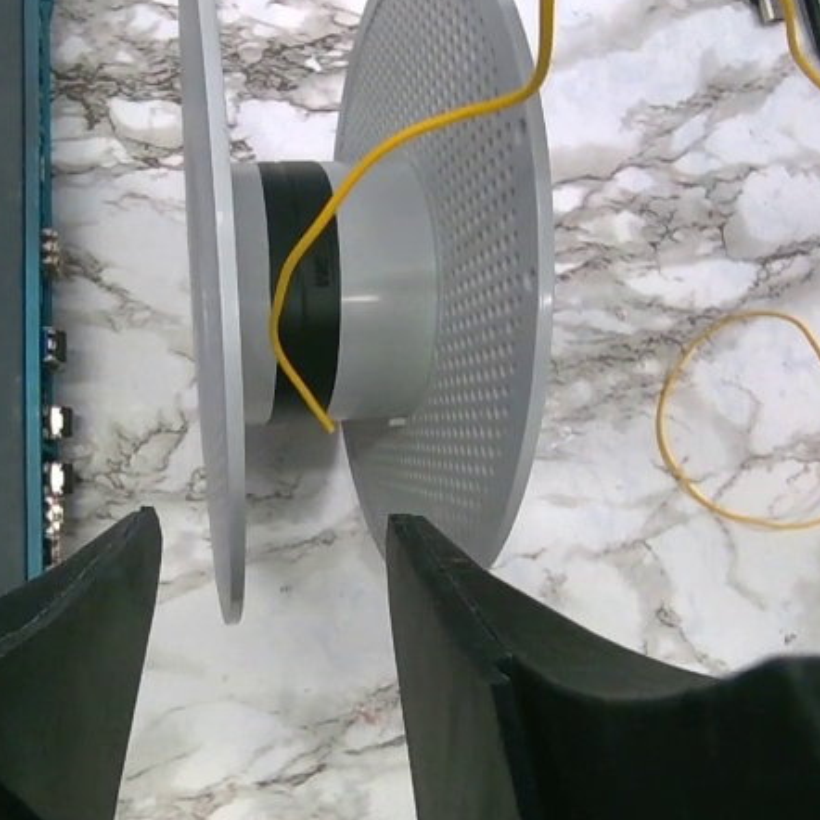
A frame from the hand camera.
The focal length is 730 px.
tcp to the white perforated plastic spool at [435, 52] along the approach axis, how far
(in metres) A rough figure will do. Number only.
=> 0.12
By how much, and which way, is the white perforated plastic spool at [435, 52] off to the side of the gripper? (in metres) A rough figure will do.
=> right by 0.04
